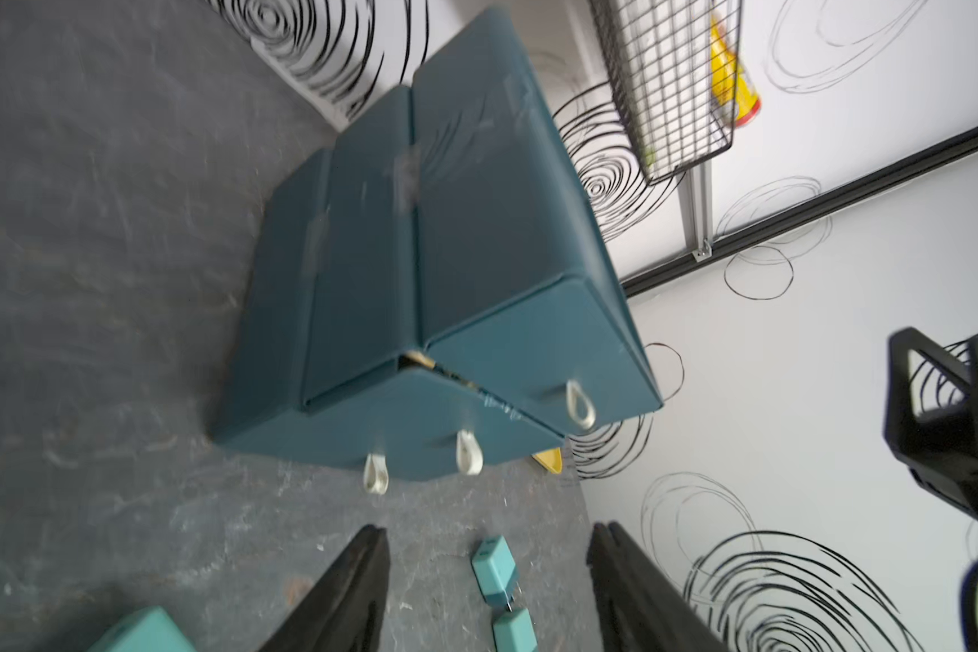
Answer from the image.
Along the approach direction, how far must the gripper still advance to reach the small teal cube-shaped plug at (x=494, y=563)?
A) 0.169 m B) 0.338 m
A
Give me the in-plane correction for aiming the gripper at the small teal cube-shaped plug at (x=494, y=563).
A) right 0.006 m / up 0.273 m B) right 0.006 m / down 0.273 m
B
